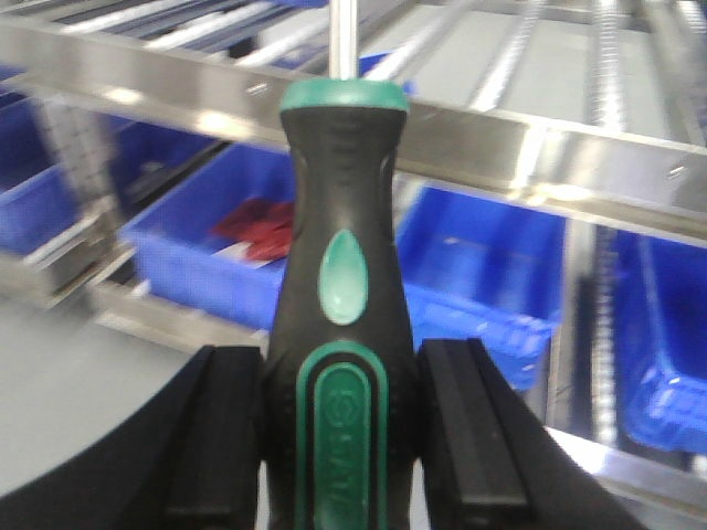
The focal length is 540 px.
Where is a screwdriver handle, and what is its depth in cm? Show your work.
Pixel: (339, 367)
Edge pixels: (278, 304), (405, 304)
Size in the image = 405 - 278 = 127 px
Actual size ≈ 2.6 cm
Distance from the camera = focal length × actual size / size in the image = 540 × 2.6 / 127 = 11.1 cm
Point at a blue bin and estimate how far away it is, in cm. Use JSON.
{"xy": [661, 282], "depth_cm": 106.7}
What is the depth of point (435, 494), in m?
0.092
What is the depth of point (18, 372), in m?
1.435
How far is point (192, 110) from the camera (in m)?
0.727
